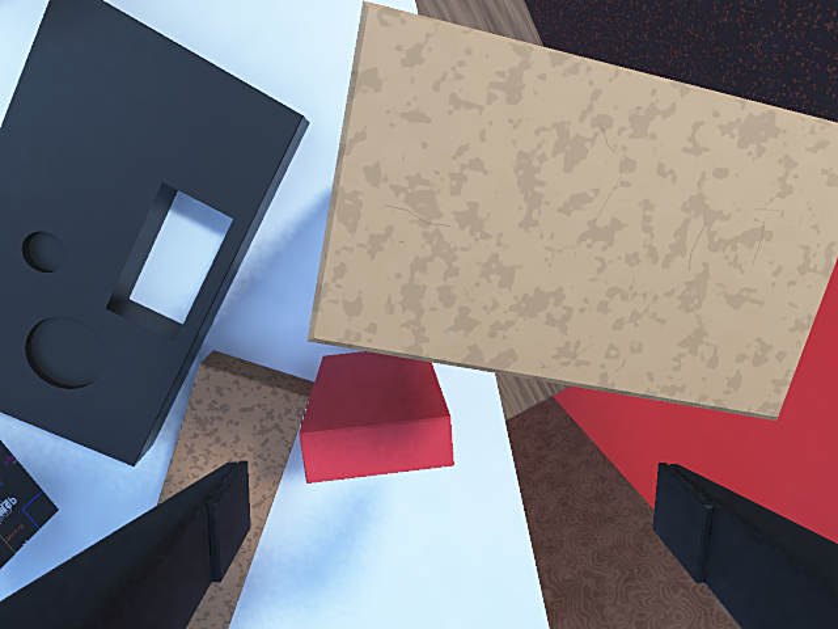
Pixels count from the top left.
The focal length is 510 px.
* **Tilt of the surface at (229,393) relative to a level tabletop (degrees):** 0 degrees
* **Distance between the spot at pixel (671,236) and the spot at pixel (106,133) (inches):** 9.0 in
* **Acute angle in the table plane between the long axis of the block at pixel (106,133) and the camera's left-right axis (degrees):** 61 degrees
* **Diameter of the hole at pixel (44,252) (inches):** 0.7 in
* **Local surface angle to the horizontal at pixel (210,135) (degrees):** 0 degrees
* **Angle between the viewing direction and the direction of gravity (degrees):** 14 degrees
